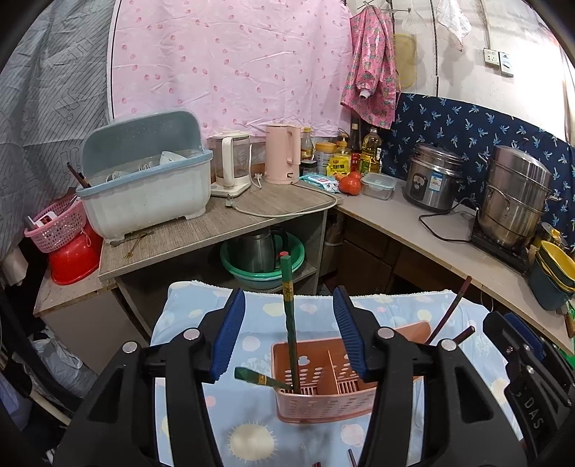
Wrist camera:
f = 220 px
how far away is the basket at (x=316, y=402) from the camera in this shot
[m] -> 0.168 metres
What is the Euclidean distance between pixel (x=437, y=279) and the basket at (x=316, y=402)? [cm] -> 62.6 centimetres
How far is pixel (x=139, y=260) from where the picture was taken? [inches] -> 17.0 inches
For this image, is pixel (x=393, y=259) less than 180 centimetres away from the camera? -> Yes
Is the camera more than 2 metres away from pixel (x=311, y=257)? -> No
